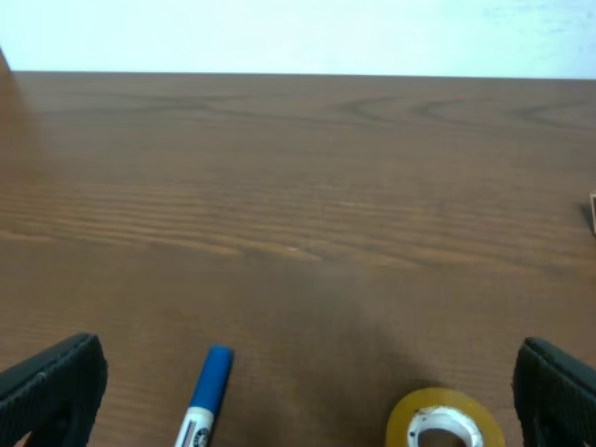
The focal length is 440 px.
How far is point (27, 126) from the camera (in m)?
0.52
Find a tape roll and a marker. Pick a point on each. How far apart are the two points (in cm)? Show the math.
Tape roll: at (435, 407), depth ≈ 21.9 cm
Marker: at (206, 400), depth ≈ 23.2 cm
Offset in the image plane ≈ 11.9 cm
Depth offset = 23.2 - 21.9 = 1.3 cm
Total distance = sqrt(offset in the image plane^2 + depth offset^2) = sqrt(11.9^2 + 1.3^2) = 12.0 cm
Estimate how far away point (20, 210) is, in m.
0.39
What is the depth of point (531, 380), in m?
0.09
